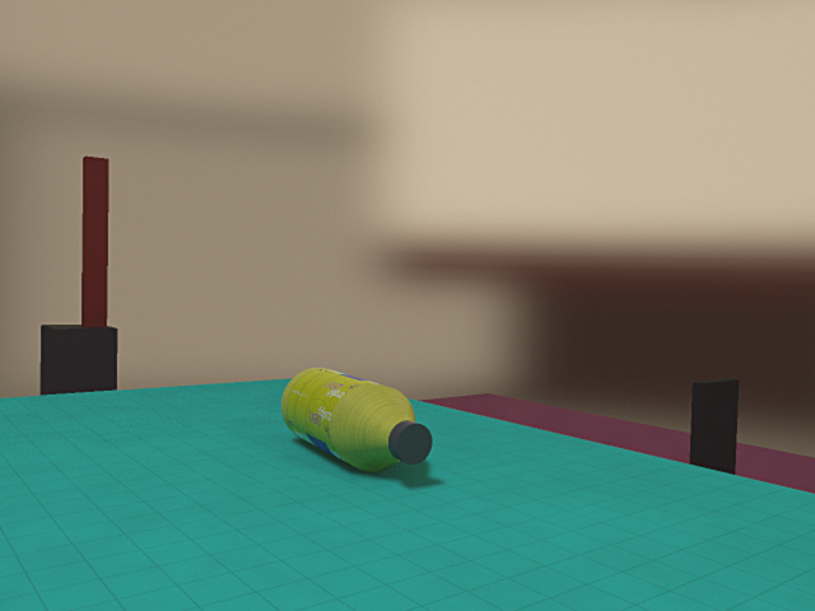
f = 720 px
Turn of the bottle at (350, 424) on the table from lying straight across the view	60 degrees
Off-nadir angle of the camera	88 degrees
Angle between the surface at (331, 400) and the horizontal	54 degrees
